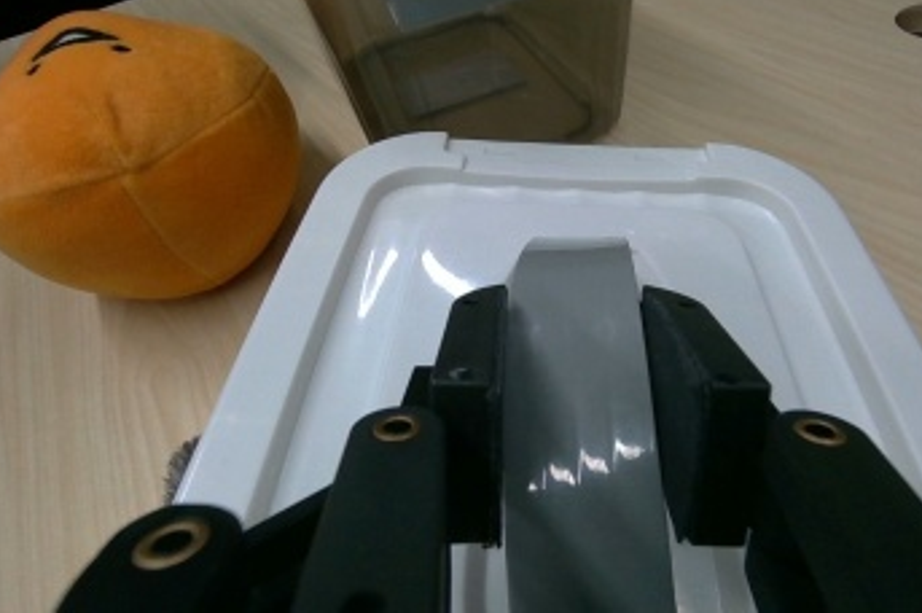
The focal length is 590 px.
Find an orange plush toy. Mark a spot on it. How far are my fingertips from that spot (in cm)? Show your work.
Where the fingertips would meet: pixel (561, 335), depth ~ 11.2 cm
Orange plush toy: pixel (124, 149), depth ~ 19.1 cm
Ahead = object depth - fingertip depth = 19.1 - 11.2 = 7.9 cm
Right of the fingertips ~ -13.8 cm
Down from the fingertips ~ -5.6 cm
Total distance = sqrt(ahead**2 + right**2 + down**2) = sqrt(7.9**2 + (-13.8)**2 + (-5.6)**2) = 16.9 cm
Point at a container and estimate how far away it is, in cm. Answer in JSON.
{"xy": [479, 52], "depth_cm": 23.8}
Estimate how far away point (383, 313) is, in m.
0.153
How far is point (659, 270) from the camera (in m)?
0.172
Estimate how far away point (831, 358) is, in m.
0.154
